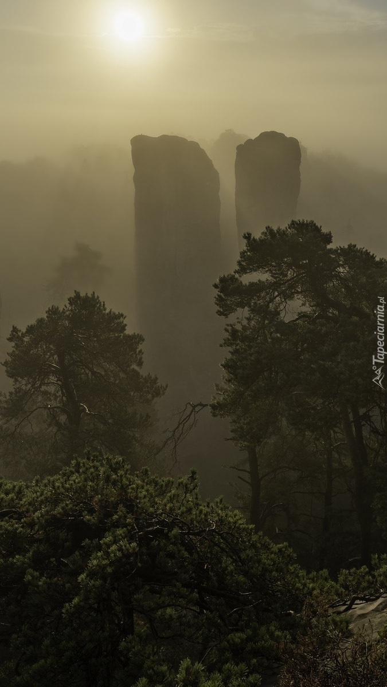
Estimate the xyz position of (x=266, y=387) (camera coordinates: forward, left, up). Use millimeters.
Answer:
(14242, -2068, -1262)

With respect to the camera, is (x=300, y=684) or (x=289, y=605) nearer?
(x=300, y=684)

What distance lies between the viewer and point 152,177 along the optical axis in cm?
7831

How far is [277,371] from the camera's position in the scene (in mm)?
14461

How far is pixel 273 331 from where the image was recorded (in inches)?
571

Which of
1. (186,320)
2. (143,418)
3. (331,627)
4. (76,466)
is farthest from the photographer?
(186,320)

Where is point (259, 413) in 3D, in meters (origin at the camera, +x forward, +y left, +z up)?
(14.97, -1.97, -2.08)

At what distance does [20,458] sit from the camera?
918 inches

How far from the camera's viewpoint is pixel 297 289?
52.3ft

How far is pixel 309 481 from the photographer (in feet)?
65.3

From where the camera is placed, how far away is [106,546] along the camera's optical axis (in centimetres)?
689

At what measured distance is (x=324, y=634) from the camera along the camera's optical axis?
5617 mm

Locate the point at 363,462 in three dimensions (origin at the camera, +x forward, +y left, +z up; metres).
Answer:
(14.79, -5.02, -3.51)

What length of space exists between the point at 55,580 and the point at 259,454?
648 inches

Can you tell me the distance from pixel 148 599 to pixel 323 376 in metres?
6.73

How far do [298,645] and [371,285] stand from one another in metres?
11.0

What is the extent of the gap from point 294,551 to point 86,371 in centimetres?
1123

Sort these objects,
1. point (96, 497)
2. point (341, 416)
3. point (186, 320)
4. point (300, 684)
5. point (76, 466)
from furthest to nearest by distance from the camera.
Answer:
point (186, 320)
point (341, 416)
point (76, 466)
point (96, 497)
point (300, 684)

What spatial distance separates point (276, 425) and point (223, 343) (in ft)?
10.4

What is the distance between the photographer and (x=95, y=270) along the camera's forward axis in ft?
260

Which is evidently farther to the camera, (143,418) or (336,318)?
(143,418)

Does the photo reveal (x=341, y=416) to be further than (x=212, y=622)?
Yes

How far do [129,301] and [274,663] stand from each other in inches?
2929
